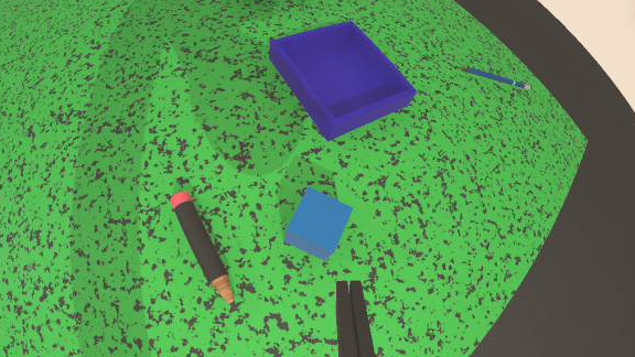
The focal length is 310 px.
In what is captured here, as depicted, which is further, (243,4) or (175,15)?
(243,4)

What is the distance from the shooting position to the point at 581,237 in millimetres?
1375

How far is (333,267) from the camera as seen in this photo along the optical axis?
22.5 cm

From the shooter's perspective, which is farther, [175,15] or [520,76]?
[520,76]

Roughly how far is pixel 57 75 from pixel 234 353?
1.149ft

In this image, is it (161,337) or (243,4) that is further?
(243,4)

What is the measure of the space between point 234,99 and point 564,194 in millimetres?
406

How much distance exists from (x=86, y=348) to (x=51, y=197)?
0.441ft

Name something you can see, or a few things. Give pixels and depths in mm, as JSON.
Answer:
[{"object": "cube", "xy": [318, 224], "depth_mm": 201}, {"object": "marker", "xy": [202, 246], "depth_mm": 200}, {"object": "pencil", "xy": [495, 77], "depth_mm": 354}, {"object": "tray", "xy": [340, 77], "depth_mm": 300}]

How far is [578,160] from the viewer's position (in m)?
0.336

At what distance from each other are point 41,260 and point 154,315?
0.121 m

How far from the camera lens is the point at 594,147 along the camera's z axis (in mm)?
1774

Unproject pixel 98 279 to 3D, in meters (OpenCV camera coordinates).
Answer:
(-0.171, 0.078, 0.187)

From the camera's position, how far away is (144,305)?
0.617 ft

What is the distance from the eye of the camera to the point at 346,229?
0.785 feet

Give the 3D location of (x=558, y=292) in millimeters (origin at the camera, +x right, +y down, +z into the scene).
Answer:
(1284, 609, 1200)

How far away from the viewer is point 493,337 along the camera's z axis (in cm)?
106.5

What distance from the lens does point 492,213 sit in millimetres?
269
